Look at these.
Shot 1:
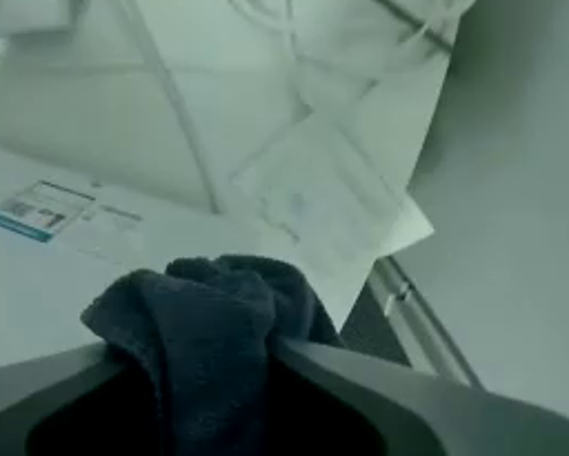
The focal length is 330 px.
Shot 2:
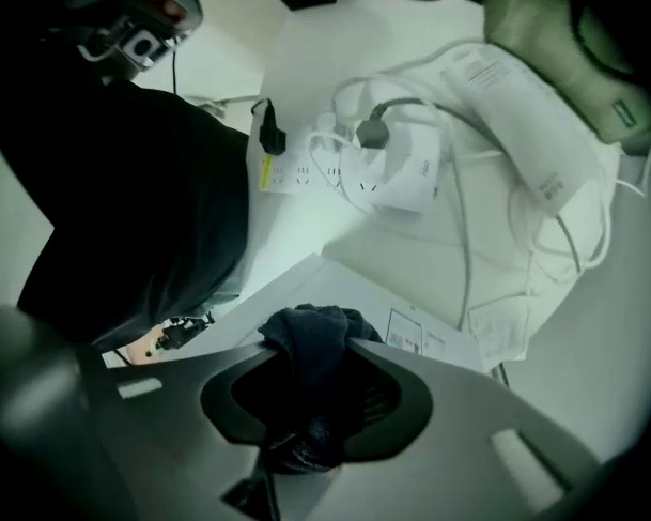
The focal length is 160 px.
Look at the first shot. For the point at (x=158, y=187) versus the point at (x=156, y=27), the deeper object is the point at (x=158, y=187).
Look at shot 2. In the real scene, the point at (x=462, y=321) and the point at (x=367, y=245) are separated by 22.2 centimeters, point to point.
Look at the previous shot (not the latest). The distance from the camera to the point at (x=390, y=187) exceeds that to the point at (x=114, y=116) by 5.8 centimeters.
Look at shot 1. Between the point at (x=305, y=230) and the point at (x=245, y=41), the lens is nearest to the point at (x=245, y=41).
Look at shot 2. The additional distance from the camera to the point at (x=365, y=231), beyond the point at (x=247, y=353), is 18.9 centimeters.
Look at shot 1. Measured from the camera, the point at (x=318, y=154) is 29.0 centimeters away.
